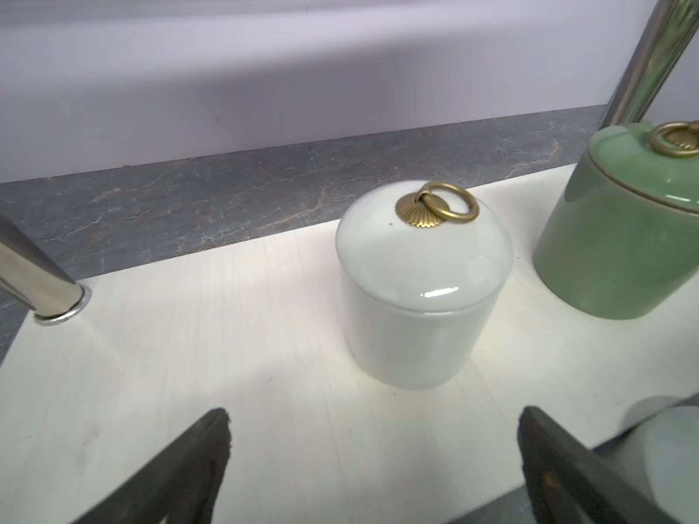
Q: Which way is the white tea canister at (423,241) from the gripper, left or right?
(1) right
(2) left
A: 1
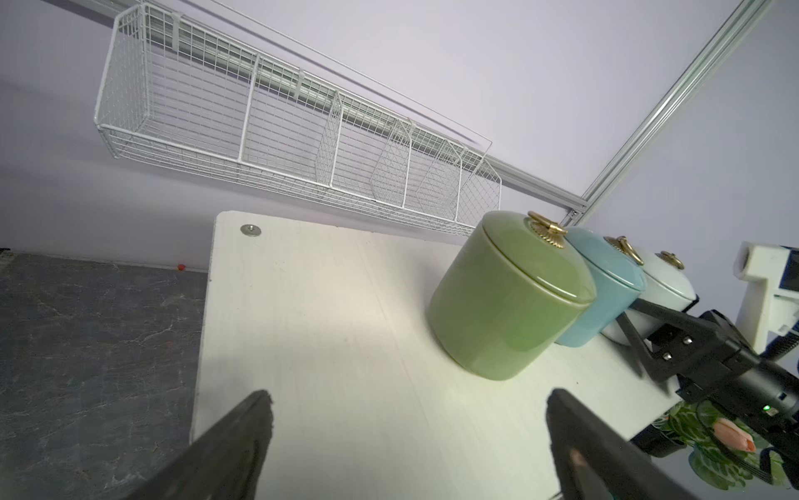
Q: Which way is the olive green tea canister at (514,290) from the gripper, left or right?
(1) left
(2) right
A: 2
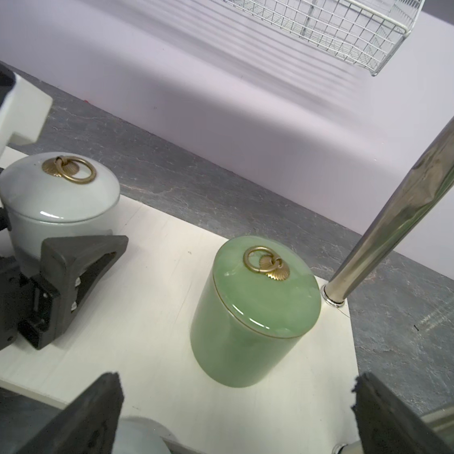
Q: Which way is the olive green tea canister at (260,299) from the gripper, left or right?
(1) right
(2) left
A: 1
